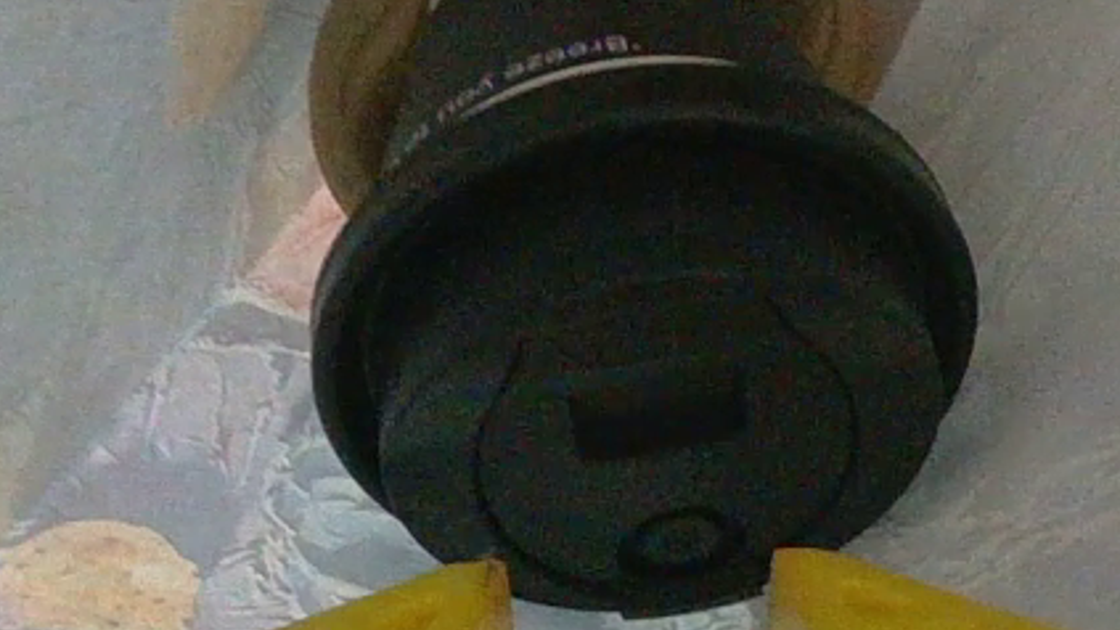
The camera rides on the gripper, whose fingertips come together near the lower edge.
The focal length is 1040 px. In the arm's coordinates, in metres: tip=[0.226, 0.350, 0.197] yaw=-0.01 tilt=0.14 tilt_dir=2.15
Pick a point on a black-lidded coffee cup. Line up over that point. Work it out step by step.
Black-lidded coffee cup: at (628, 297)
Going straight down, the gripper lands at: (657, 460)
Offset right in the picture ~ -0.002 m
Offset up in the picture ~ 0.024 m
Picture right, in the arm's axes = (cos(yaw), sin(yaw)) = (cos(-0.01), sin(-0.01)) = (1.000, -0.010)
Picture up, in the arm's axes = (-sin(yaw), cos(yaw)) = (0.010, 1.000)
Move = offset right * picture right + offset up * picture up = -0.002 * (1.000, -0.010) + 0.024 * (0.010, 1.000) = (-0.002, 0.024) m
New position = tip + move = (0.226, 0.350) + (-0.002, 0.024) = (0.224, 0.374) m
Distance to move = sqrt((-0.002)**2 + 0.024**2) = 0.024 m
Lined up already (within 0.02 m)? 0.024 >= 0.02, so no
